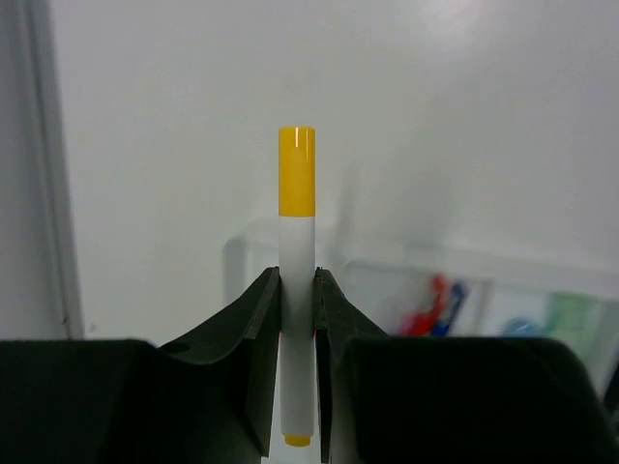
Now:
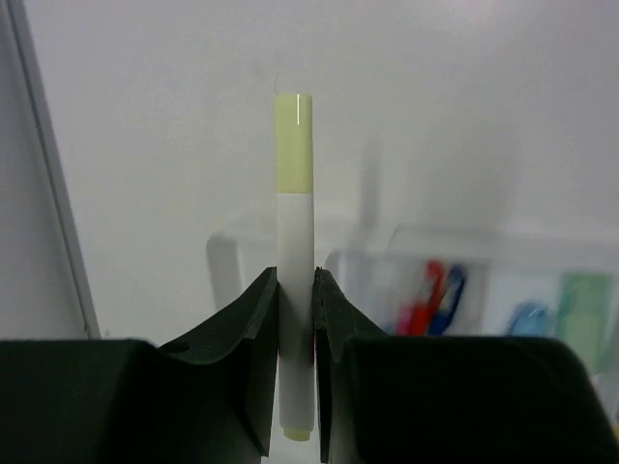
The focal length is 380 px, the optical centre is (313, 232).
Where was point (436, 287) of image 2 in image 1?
[438, 300]
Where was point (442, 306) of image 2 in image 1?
[441, 318]
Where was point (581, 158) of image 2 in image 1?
[576, 195]
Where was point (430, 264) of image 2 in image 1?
[435, 279]
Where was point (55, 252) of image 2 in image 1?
[42, 242]
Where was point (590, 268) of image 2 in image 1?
[576, 291]
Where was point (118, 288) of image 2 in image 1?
[112, 283]
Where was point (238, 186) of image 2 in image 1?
[255, 192]
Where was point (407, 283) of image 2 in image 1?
[411, 295]
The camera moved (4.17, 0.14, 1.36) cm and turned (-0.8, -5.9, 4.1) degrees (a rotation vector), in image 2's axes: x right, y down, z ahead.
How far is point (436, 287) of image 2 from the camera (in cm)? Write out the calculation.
Same point in image 1: (438, 300)
Lens distortion: small
Corrected for the turn = (438, 300) rotated by (0.8, 5.9, -4.1) degrees = (487, 286)
Parallax in x = 487 − 436 = 51 px
Pixels from centre = 487 − 313 = 174 px
Depth = (focal length × move right − pixels from centre × move ahead) ÷ parallax = (380 × 4.17 − 174 × 1.36) ÷ 51 = (1584.6 − 236.64) ÷ 51 = 1347.96 ÷ 51 = 26.4 cm
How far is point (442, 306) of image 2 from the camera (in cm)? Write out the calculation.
Same point in image 1: (441, 318)
Lens distortion: small
Corrected for the turn = (441, 318) rotated by (0.8, 5.9, -4.1) degrees = (492, 305)
Parallax in x = 492 − 442 = 50 px
Pixels from centre = 492 − 313 = 179 px
Depth = (focal length × move right − pixels from centre × move ahead) ÷ parallax = (380 × 4.17 − 179 × 1.36) ÷ 50 = (1584.6 − 243.44) ÷ 50 = 1341.16 ÷ 50 = 26.8 cm
